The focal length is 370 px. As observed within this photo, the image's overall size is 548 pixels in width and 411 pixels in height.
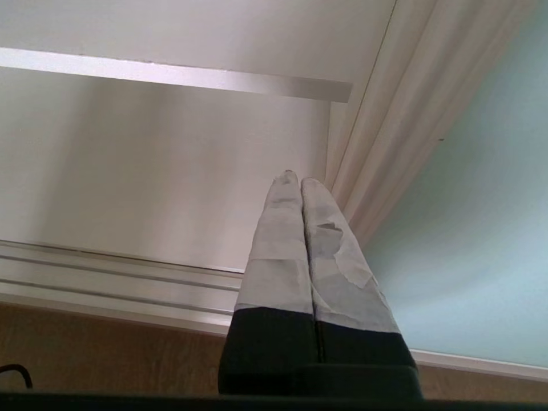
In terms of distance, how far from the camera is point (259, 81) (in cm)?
23.9

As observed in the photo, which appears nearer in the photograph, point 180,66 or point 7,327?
point 180,66

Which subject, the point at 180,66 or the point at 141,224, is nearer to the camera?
the point at 180,66

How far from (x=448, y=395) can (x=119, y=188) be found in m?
0.705

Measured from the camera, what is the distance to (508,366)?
64.7cm

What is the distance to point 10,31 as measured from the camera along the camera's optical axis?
246 mm

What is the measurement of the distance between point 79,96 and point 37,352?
52.0 cm

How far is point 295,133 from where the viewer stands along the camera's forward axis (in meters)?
0.756

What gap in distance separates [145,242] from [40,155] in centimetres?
29.8

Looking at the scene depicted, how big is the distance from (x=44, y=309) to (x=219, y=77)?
64.8 centimetres

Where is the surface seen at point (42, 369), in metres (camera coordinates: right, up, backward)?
(-0.408, -0.289, -0.624)

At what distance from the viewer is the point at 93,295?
620mm

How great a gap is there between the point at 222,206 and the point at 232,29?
0.460m

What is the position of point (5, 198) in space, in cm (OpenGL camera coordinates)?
(-51.7, 1.3, -68.3)

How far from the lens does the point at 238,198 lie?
697mm

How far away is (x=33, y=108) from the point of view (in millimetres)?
765

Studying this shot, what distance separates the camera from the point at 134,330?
0.660 m

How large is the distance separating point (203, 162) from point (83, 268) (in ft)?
0.959

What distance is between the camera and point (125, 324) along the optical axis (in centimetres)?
66.6

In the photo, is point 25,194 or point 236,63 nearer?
point 236,63

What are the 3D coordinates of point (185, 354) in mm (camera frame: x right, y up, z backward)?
(-158, -267, -647)
